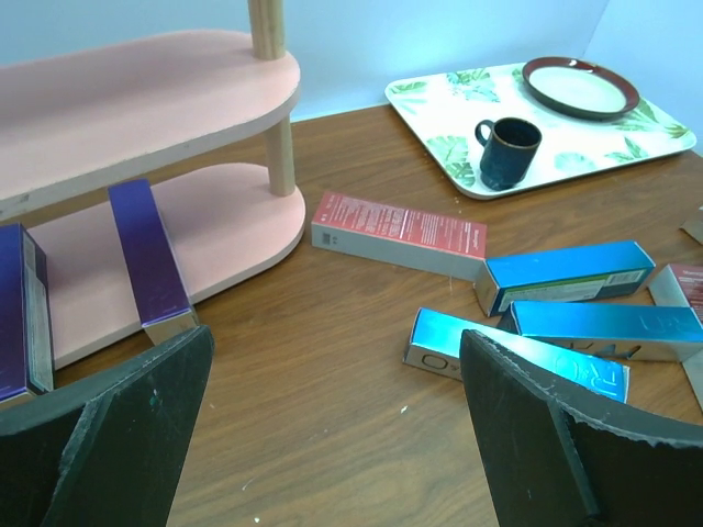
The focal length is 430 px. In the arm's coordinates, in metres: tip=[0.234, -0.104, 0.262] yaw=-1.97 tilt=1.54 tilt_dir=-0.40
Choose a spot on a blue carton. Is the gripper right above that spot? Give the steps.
Blue carton: pixel (606, 269)
Where the gripper would land: (333, 500)
Error right in the picture ≈ 0.284 m
Error up in the picture ≈ 0.209 m
Picture right, in the arm's axes = (cos(yaw), sin(yaw)) = (cos(-1.97), sin(-1.97)) = (-0.389, -0.921)
Picture up, in the arm's axes = (-sin(yaw), cos(yaw)) = (0.921, -0.389)
Move = error right * picture right + error up * picture up = 0.284 * (-0.389, -0.921) + 0.209 * (0.921, -0.389) = (0.082, -0.343) m
New position = tip + move = (0.234, -0.104) + (0.082, -0.343) = (0.316, -0.447) m
Distance to move = sqrt(0.082^2 + (-0.343)^2) = 0.353 m
Lined up (within 0.02 m)? 0.353 >= 0.02, so no
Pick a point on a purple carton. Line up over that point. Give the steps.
Purple carton: pixel (167, 313)
Where the gripper would land: (333, 500)
Error right in the picture ≈ -0.141 m
Error up in the picture ≈ 0.123 m
Picture right, in the arm's axes = (cos(yaw), sin(yaw)) = (cos(-1.97), sin(-1.97)) = (-0.389, -0.921)
Picture up, in the arm's axes = (-sin(yaw), cos(yaw)) = (0.921, -0.389)
Move = error right * picture right + error up * picture up = -0.141 * (-0.389, -0.921) + 0.123 * (0.921, -0.389) = (0.168, 0.082) m
New position = tip + move = (0.234, -0.104) + (0.168, 0.082) = (0.402, -0.022) m
Distance to move = sqrt(0.168^2 + 0.082^2) = 0.187 m
Lined up already (within 0.02 m)? 0.187 >= 0.02, so no
